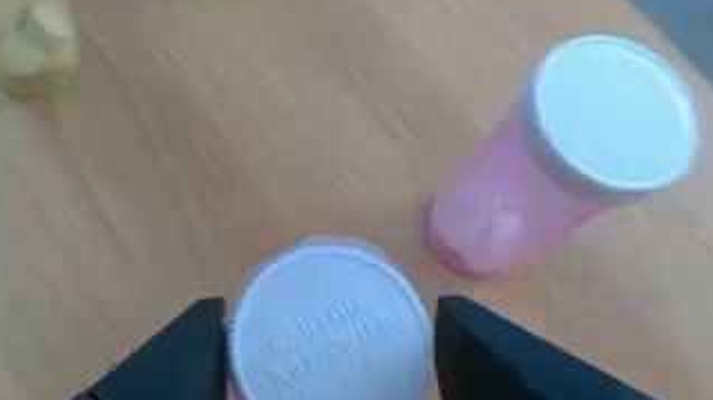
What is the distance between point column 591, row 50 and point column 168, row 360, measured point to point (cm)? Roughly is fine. Around 8 cm.
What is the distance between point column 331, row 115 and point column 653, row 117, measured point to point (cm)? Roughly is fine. Around 8 cm.
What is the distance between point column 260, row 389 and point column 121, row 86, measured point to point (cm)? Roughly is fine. Around 10 cm.
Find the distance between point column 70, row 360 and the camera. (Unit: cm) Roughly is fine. Around 14 cm.
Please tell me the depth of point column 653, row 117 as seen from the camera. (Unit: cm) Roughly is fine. Around 11 cm.
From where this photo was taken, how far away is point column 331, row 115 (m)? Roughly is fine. Around 0.17 m.
